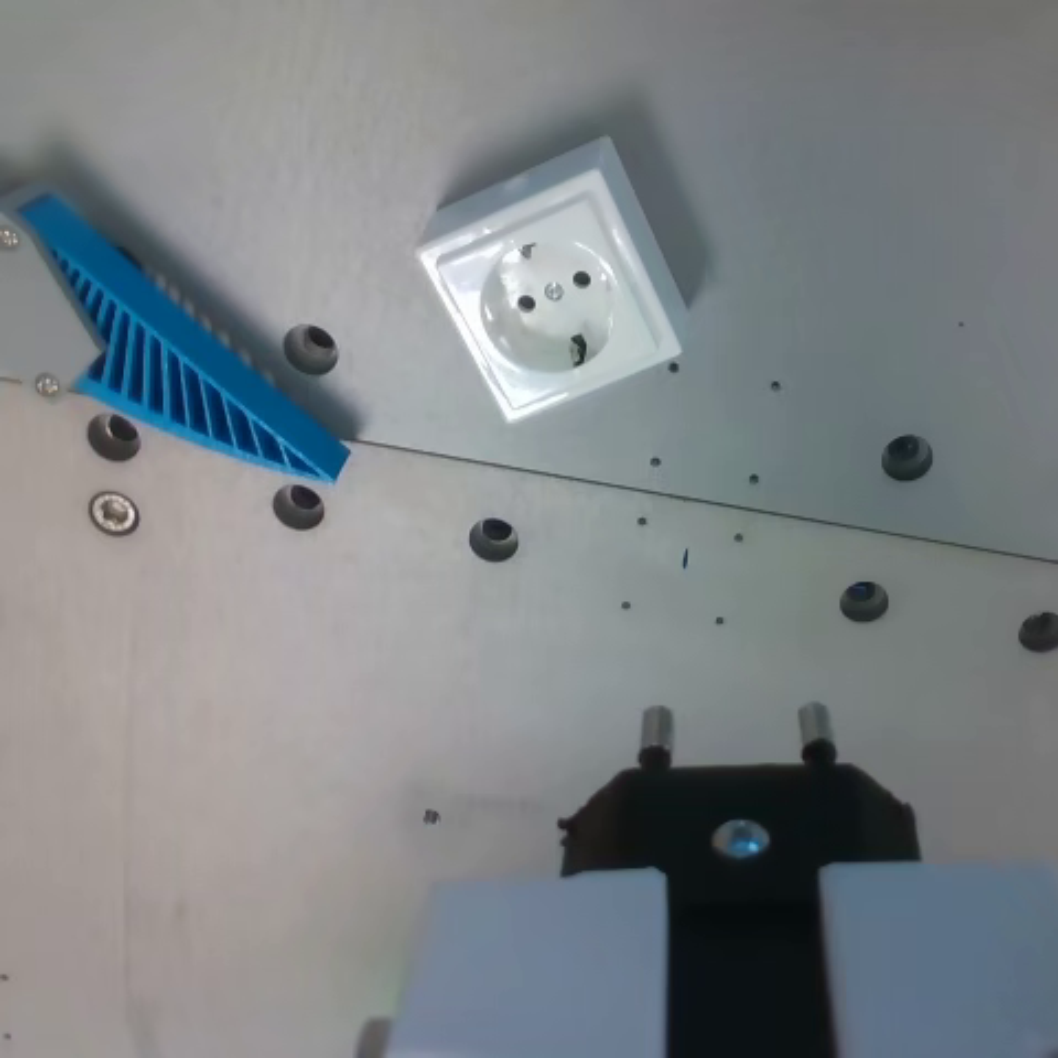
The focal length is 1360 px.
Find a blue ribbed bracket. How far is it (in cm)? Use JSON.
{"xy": [164, 369], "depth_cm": 43.5}
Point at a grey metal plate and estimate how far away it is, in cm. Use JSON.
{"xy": [247, 699], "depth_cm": 52.8}
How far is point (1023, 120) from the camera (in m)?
0.426
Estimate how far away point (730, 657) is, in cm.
51.8
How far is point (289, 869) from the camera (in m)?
0.567
